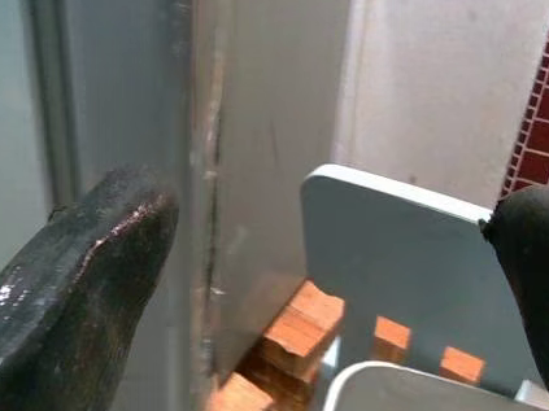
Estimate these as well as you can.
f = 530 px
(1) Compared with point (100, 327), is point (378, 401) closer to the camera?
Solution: nope
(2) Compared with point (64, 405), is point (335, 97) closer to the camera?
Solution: nope
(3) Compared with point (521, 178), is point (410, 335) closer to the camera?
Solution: yep
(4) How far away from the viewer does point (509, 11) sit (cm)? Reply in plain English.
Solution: Roughly 71.4cm.
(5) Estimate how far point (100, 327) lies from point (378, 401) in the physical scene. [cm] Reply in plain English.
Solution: Close to 57.6cm.
